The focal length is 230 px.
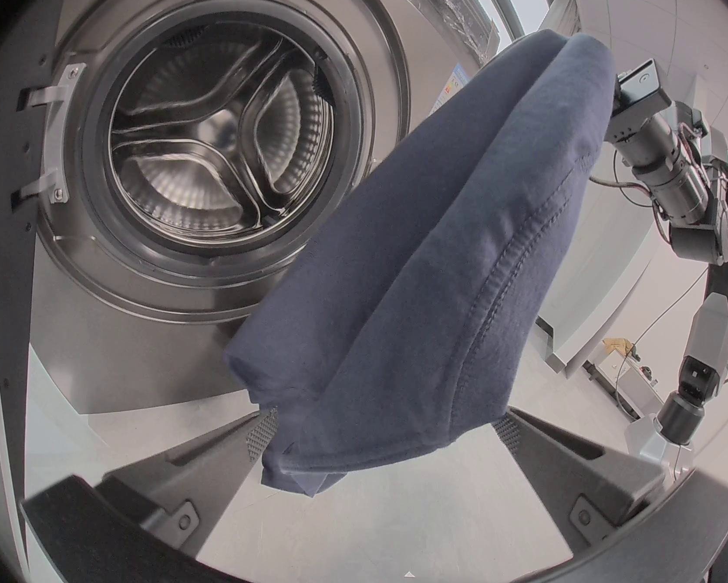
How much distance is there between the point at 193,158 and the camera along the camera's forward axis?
35.7 cm

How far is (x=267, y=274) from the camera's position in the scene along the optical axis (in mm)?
315

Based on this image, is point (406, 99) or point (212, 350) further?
point (212, 350)

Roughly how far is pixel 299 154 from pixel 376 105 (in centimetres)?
34.3

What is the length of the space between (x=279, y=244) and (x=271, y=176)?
290mm

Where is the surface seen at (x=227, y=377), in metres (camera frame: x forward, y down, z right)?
(0.383, 0.164, -0.265)

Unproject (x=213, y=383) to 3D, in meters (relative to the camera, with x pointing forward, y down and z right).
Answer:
(0.368, 0.172, -0.290)

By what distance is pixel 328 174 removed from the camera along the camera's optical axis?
0.976ft

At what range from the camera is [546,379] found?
1128 millimetres

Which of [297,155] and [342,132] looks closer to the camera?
[342,132]

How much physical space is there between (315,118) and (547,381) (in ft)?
5.708

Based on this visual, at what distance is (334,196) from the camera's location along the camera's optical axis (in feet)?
0.969

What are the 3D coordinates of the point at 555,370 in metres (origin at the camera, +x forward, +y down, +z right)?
(1.245, 0.566, 1.375)

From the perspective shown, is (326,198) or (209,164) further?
(209,164)

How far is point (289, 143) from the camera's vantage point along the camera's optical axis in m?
0.483

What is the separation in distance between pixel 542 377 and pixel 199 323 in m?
1.670

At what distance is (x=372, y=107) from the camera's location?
0.236 meters

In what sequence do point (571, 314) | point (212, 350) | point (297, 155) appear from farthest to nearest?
point (571, 314) → point (297, 155) → point (212, 350)

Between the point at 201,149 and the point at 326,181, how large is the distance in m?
0.308

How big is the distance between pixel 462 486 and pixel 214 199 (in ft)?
3.006

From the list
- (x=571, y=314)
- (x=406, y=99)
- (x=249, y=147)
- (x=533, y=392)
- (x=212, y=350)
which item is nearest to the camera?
(x=406, y=99)

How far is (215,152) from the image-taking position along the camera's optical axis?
1.205 ft

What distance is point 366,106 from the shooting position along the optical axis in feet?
0.760
